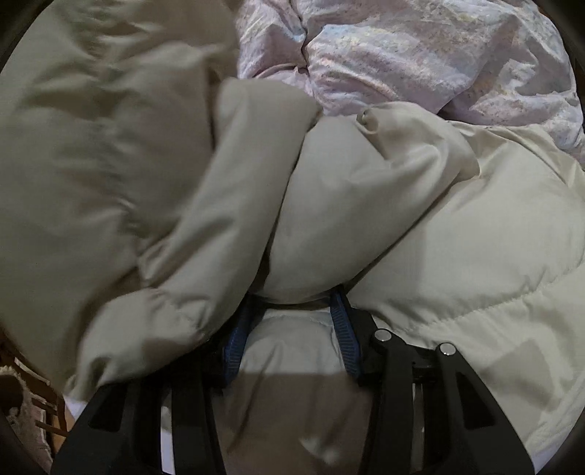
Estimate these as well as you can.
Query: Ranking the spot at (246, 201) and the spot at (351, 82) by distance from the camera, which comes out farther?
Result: the spot at (351, 82)
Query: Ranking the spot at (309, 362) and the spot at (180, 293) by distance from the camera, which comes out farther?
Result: the spot at (309, 362)
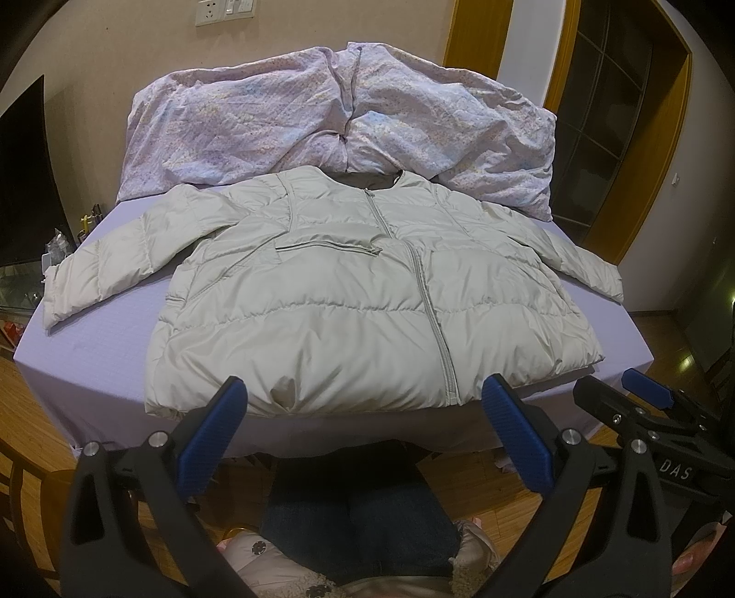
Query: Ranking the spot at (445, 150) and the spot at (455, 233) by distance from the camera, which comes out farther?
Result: the spot at (445, 150)
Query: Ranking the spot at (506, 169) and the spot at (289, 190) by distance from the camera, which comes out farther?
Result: the spot at (506, 169)
